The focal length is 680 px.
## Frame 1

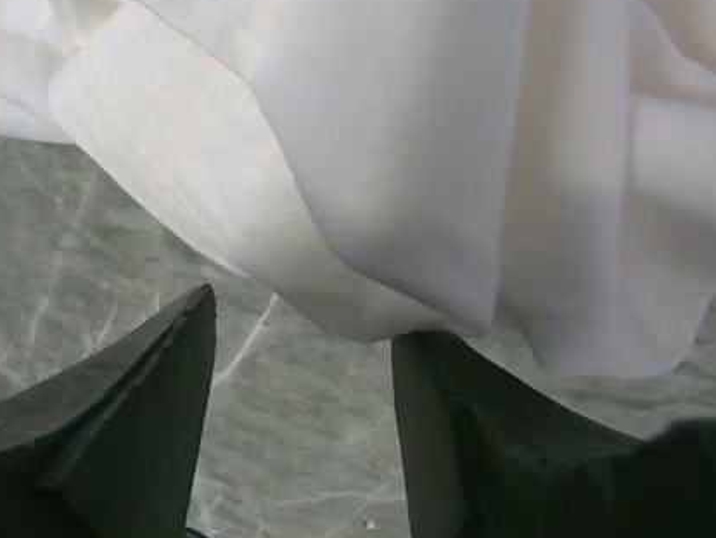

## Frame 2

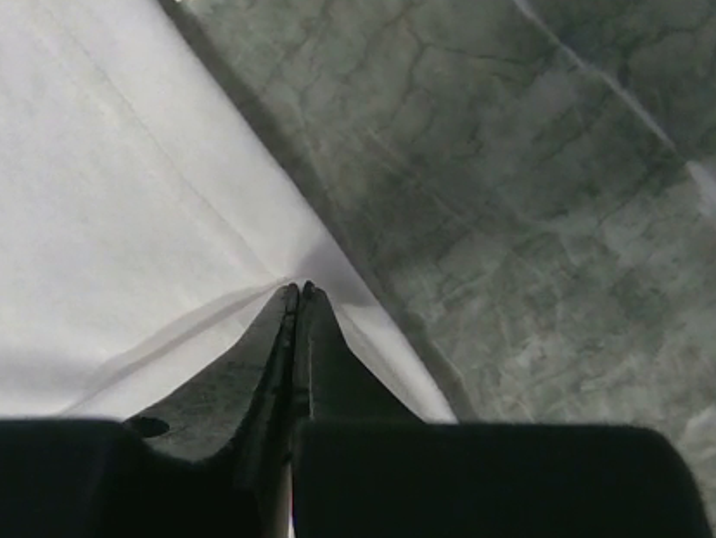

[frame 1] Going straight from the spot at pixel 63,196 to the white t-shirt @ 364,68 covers 19 cm.
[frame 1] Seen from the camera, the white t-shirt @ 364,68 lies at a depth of 9 cm.
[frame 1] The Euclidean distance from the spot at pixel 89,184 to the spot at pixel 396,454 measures 15 cm.
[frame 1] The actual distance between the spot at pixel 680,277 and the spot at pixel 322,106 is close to 7 cm.
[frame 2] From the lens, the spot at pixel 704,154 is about 13 cm away.
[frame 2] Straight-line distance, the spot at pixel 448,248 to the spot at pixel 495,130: 3 cm.
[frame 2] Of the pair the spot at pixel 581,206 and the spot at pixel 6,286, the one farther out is the spot at pixel 6,286.
